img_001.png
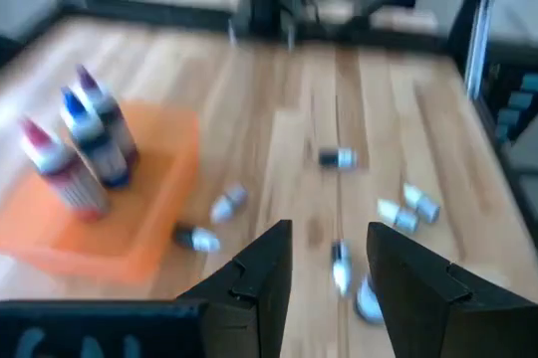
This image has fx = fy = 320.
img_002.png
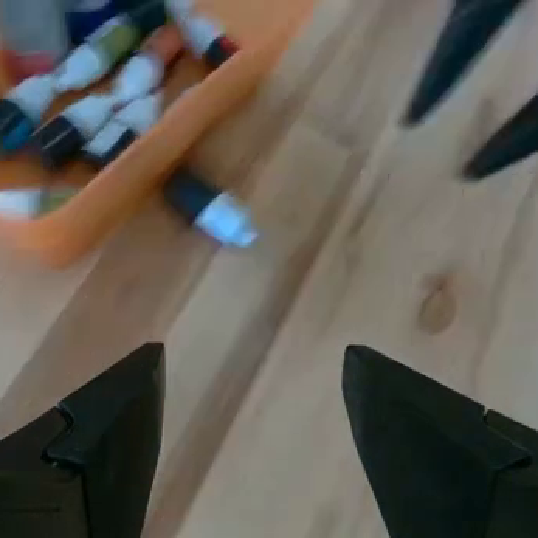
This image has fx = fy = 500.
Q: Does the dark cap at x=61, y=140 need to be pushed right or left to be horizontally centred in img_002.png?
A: right
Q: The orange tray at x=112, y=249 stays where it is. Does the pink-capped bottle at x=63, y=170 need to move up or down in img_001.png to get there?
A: down
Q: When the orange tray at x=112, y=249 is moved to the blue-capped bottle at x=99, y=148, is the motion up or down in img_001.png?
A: up
